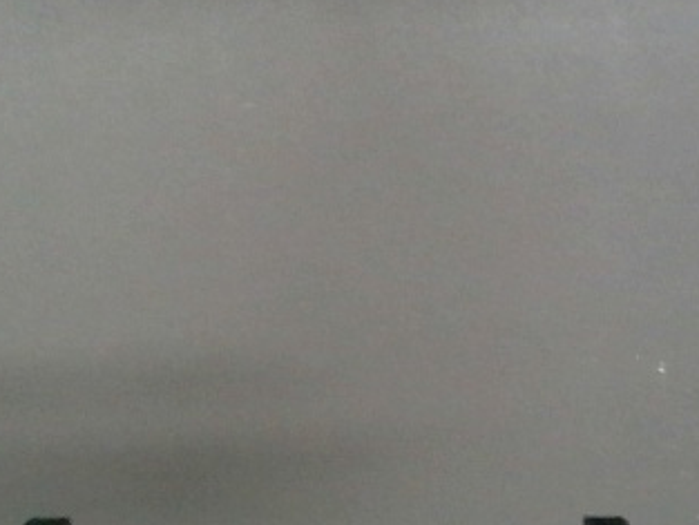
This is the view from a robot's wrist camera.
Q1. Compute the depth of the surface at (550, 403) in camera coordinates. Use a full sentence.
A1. Judging by eye, the surface at (550, 403) is 0.560 m from the camera.

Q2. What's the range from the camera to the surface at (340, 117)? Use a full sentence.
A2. The distance from the camera to the surface at (340, 117) comes out to 0.538 m.

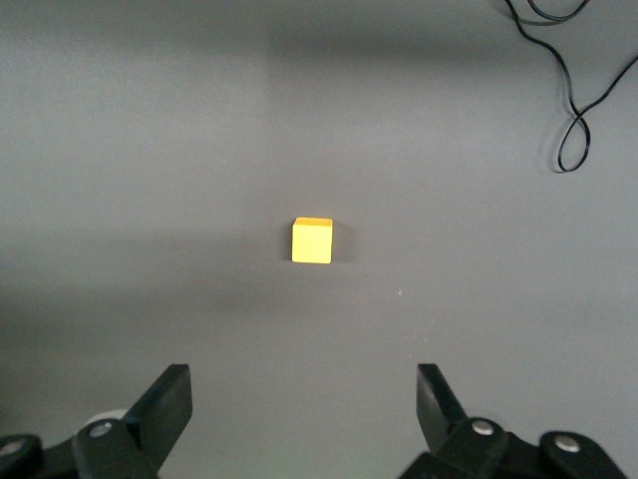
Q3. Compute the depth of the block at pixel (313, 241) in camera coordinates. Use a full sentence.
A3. Judging by eye, the block at pixel (313, 241) is 0.496 m from the camera.

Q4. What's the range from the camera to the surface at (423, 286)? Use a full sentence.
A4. The distance from the camera to the surface at (423, 286) comes out to 0.566 m.

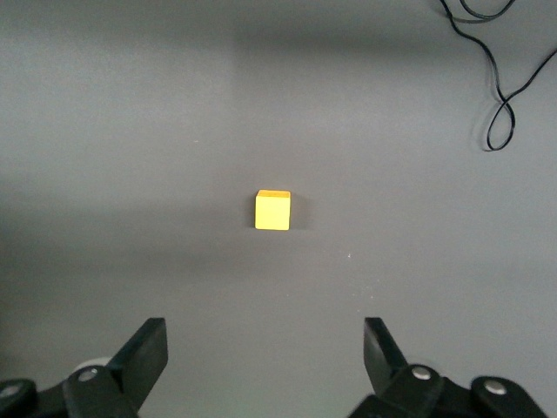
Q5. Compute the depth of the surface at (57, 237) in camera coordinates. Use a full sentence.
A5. Judging by eye, the surface at (57, 237) is 0.569 m from the camera.

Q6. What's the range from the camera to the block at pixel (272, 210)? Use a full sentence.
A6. The distance from the camera to the block at pixel (272, 210) comes out to 0.497 m.

